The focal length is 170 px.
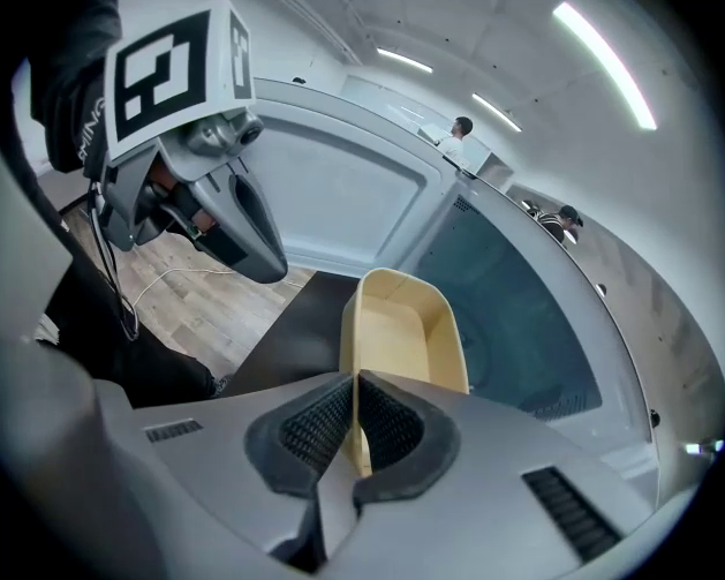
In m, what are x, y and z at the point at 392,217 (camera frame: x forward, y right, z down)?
(0.250, 0.046, -0.110)

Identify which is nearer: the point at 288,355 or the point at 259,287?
the point at 288,355

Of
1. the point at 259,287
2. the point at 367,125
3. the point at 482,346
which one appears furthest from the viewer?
the point at 259,287

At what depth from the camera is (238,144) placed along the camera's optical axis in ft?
0.277

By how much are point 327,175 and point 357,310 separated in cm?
17.2

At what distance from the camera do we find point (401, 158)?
17.4 centimetres

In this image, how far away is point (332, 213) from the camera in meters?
0.233

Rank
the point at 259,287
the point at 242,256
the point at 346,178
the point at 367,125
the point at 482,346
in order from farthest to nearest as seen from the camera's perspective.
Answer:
the point at 259,287 > the point at 482,346 > the point at 346,178 > the point at 367,125 > the point at 242,256

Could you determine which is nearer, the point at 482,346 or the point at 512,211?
the point at 512,211

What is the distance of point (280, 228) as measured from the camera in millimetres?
235

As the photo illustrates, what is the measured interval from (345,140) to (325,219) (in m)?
0.111

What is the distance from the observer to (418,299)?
173mm

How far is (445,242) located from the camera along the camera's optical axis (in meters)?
0.285

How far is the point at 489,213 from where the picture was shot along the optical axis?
0.168 meters

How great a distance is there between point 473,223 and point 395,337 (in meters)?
0.244

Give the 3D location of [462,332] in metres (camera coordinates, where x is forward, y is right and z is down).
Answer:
(0.311, 0.197, 0.085)

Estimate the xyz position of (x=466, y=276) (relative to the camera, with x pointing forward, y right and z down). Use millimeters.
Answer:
(393, 256, -33)

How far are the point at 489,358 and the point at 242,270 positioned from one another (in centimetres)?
42.1

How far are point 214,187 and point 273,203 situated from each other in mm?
142

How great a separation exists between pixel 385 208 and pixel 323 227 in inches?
3.81

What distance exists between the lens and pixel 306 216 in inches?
9.00

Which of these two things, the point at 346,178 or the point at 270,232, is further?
the point at 346,178

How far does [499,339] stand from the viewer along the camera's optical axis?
0.313m
